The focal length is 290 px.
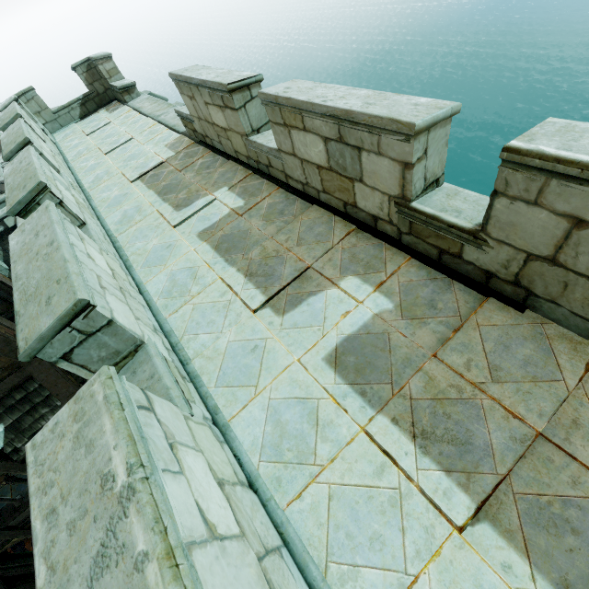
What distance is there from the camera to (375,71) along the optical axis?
7681 cm

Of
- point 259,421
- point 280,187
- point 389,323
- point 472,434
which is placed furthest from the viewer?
point 280,187

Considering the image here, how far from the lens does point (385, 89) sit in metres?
71.1

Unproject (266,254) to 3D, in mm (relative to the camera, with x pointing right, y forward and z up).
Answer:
(-382, 4004, 544)

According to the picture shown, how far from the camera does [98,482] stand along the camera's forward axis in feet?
4.57

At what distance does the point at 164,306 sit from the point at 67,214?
221 cm

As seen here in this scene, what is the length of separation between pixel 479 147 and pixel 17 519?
63345 millimetres

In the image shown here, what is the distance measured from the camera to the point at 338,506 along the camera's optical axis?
7.25ft

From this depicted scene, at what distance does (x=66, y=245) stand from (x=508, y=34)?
103 meters

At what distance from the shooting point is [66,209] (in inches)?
173

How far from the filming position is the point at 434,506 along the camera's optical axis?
206 centimetres

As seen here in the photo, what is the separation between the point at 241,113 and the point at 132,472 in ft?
16.2

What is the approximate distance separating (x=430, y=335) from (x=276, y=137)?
3.32 m

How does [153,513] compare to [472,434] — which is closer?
[153,513]

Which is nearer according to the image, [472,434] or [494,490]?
[494,490]

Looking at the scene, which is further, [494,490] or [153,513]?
[494,490]

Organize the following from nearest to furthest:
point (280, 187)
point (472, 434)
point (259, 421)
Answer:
point (472, 434) → point (259, 421) → point (280, 187)

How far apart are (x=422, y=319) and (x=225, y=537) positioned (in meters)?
2.36

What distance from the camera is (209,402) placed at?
2.93 meters

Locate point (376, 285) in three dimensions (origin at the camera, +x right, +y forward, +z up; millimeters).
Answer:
(913, 3264, 97)

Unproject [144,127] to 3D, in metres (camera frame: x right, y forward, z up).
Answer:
(-4.37, 8.55, 4.85)

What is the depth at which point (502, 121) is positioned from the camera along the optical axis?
47656 mm

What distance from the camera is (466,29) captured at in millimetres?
73875
